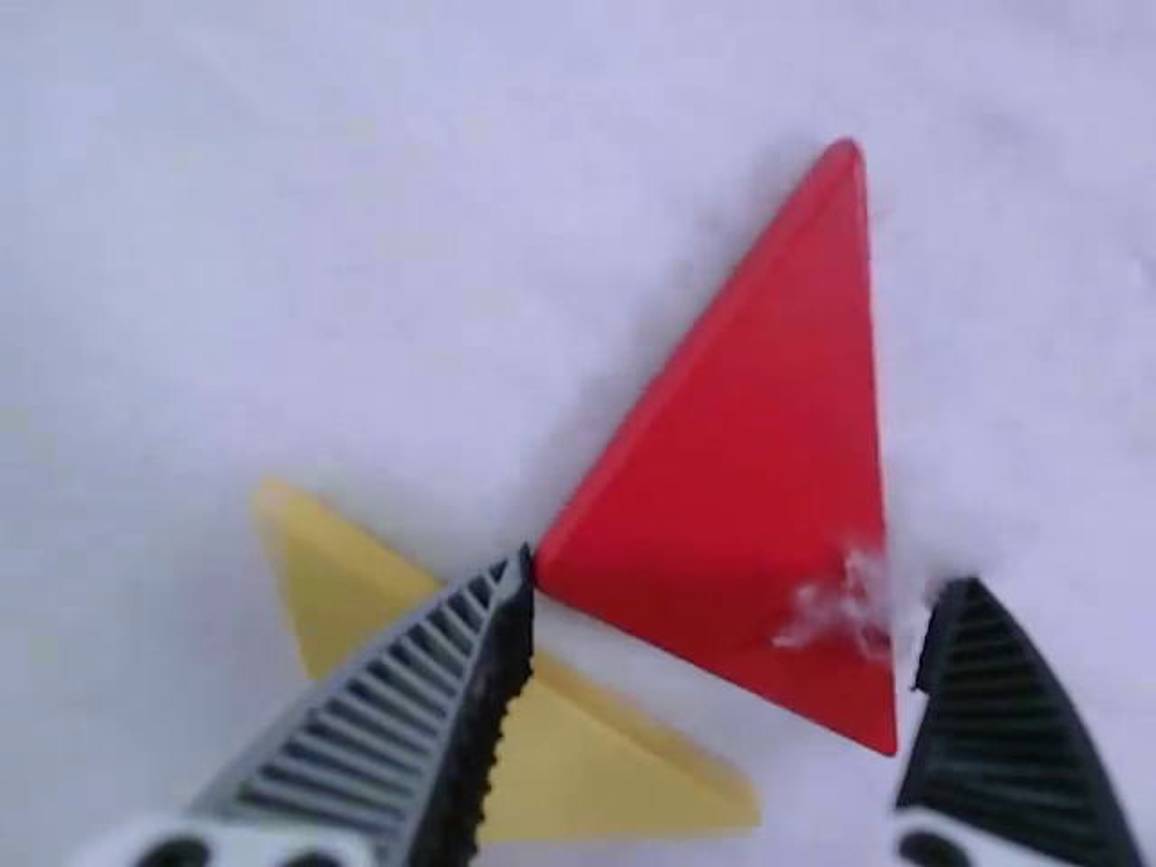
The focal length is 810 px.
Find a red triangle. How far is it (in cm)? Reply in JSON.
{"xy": [759, 470], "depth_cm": 10.6}
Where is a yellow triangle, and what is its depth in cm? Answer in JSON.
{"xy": [578, 761], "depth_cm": 13.4}
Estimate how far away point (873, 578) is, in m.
0.114
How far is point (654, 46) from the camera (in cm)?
9.3
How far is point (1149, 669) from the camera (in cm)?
13.3
